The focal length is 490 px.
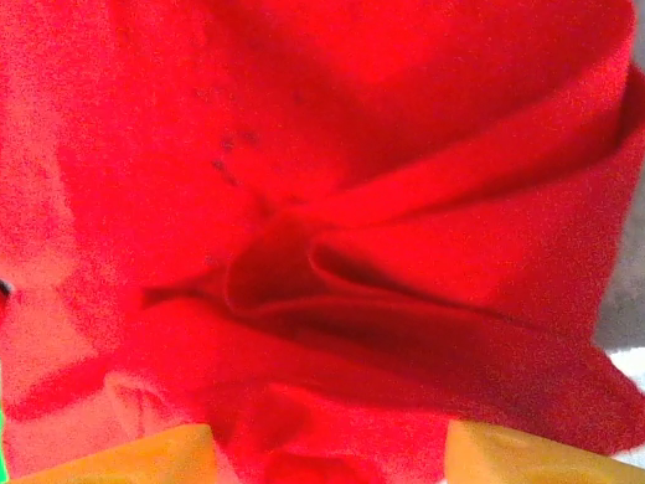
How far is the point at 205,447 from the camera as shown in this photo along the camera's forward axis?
8.6 cm

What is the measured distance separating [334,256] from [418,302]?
0.062 feet

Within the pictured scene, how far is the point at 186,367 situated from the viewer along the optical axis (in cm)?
10.5

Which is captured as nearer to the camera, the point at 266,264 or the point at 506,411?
the point at 506,411

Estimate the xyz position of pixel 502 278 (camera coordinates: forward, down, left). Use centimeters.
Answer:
(8.5, 0.7, -3.2)

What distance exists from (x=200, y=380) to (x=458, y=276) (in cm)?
5.7

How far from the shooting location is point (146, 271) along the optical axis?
0.423ft

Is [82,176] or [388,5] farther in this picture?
[82,176]

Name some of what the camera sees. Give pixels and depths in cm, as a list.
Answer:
- red t-shirt (300, 211): 9.9 cm

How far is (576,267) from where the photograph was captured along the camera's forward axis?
0.08 metres

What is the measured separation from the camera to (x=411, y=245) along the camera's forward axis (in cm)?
8.9

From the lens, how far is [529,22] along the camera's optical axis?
0.239 feet

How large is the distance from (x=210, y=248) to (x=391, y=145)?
0.05 m

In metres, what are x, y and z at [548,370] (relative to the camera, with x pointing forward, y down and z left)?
(0.087, 0.024, -0.042)

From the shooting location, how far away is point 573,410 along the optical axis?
8.7 cm

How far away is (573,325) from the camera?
0.09 m

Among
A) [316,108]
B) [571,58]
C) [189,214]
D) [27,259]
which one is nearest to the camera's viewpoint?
[571,58]
